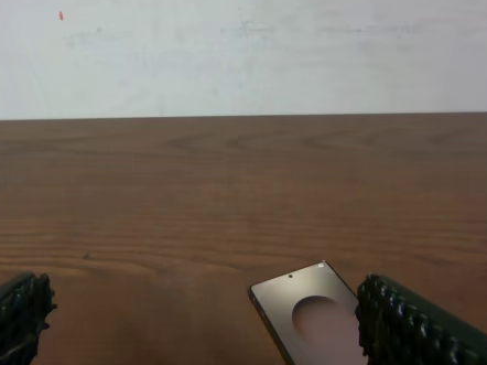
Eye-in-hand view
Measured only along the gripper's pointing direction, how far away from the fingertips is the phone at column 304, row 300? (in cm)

The phone at column 304, row 300: 13.8 centimeters.

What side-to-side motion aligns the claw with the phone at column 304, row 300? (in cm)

Roughly 7.9 centimeters right for the phone at column 304, row 300.

